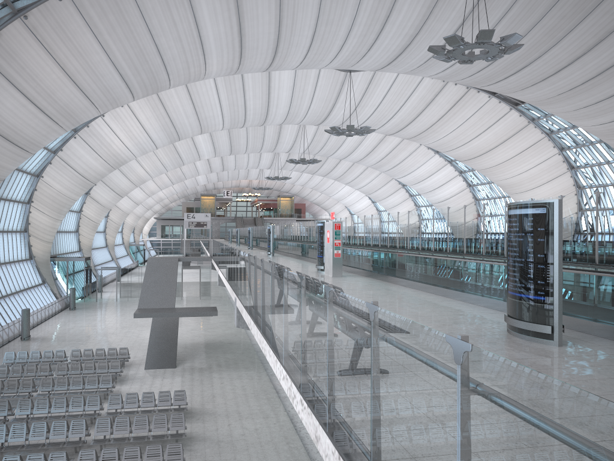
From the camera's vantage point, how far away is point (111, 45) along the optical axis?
24.5 meters

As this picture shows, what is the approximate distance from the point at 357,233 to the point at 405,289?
1040cm

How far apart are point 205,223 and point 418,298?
21.9 m

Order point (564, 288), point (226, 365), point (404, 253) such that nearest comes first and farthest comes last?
point (564, 288) → point (404, 253) → point (226, 365)

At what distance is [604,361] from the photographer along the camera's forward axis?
6.03m

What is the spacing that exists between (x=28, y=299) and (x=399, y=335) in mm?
42396

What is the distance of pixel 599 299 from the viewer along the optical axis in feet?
24.8

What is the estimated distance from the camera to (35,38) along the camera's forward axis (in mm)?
22559

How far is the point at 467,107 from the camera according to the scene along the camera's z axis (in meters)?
46.2

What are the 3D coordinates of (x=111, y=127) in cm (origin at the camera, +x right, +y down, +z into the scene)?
(-1511, -796, 4116)

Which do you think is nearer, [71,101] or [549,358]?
[549,358]

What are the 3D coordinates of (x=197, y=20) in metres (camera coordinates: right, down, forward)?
(-5.17, -9.89, 25.10)

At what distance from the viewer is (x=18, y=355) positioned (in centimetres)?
2476

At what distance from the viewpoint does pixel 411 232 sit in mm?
18049

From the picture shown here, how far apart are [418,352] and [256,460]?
14215 mm

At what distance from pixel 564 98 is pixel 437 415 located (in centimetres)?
3754

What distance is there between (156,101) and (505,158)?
3225cm

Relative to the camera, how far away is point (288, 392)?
5.46m

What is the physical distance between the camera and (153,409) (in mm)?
18085

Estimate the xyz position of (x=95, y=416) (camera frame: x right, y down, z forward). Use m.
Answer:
(-6.90, 6.08, 17.37)

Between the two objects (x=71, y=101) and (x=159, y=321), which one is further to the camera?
(x=159, y=321)

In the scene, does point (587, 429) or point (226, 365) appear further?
point (226, 365)

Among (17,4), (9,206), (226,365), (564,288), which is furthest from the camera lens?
(9,206)
